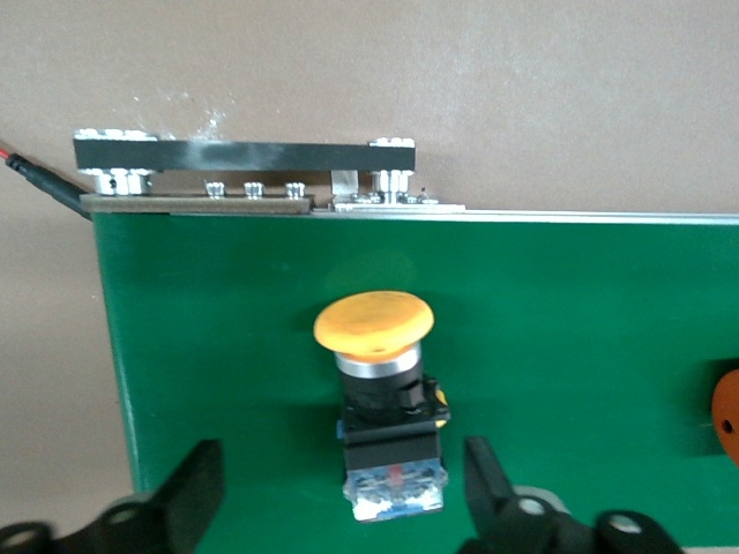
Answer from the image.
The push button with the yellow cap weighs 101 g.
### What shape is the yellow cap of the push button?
Round, like a mushroom cap

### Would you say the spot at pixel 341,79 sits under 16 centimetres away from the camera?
No

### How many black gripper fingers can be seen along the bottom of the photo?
Two

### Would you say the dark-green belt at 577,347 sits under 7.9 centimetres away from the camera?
No

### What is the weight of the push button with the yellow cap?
101 g

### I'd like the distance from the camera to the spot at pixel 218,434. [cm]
17.7 centimetres

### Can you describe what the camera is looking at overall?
A push button with a yellow cap and a black body lies on a green conveyor belt, above the dark fingers of a gripper. Part of an orange object shows at the right edge. A metal frame with a black drive belt runs along the top side, next to a plain brownish surface.

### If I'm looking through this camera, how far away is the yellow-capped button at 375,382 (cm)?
15.3 centimetres

